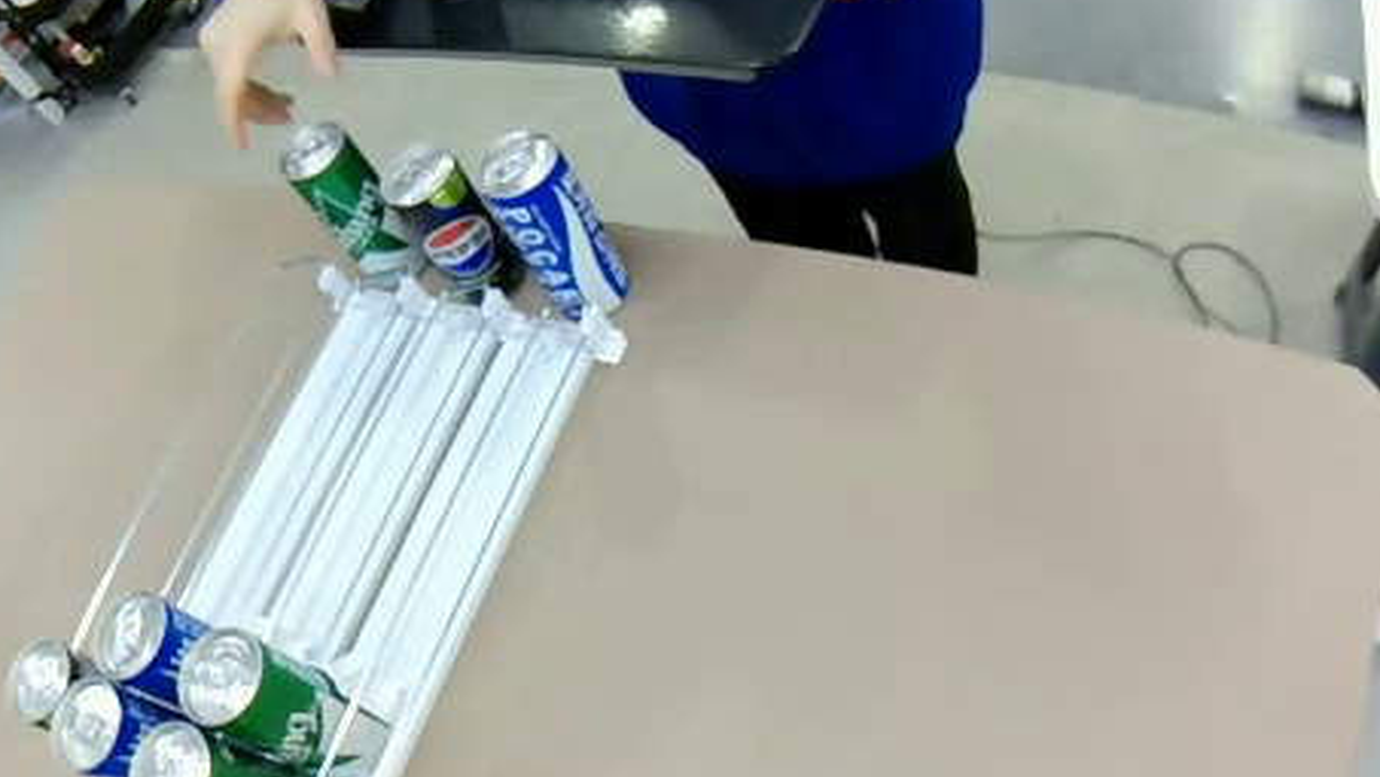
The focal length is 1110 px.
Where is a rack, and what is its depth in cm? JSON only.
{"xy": [348, 543], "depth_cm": 70.8}
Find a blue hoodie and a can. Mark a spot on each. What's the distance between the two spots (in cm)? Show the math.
Blue hoodie: at (869, 102), depth ≈ 85.7 cm
Can: at (531, 187), depth ≈ 61.3 cm
Gap in the image plane ≈ 31.7 cm
Depth gap = 85.7 - 61.3 = 24.4 cm
Total distance = √(gap in the image plane² + depth gap²) = √(31.7² + 24.4²) = 40.0 cm
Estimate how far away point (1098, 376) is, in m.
0.57
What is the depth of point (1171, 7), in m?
1.69
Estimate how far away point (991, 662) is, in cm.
53.0
